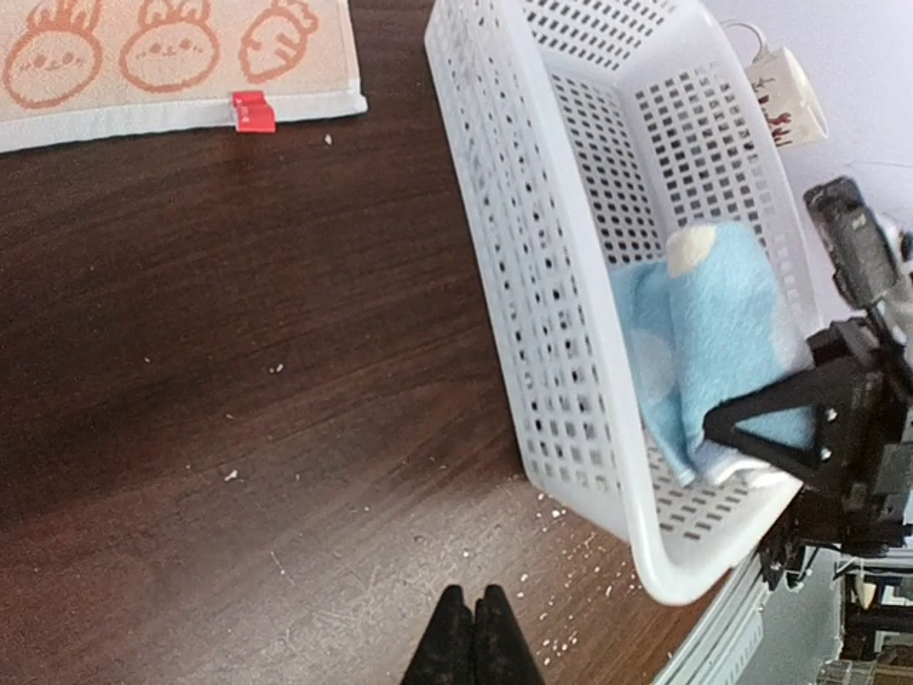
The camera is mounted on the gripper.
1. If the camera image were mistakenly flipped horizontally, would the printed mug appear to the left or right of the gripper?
left
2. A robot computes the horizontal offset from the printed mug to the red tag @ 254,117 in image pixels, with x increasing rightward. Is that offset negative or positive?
negative
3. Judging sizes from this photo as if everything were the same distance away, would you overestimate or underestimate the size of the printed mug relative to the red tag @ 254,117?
underestimate
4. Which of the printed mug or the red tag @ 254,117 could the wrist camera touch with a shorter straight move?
the red tag
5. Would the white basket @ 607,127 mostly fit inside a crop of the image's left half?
no
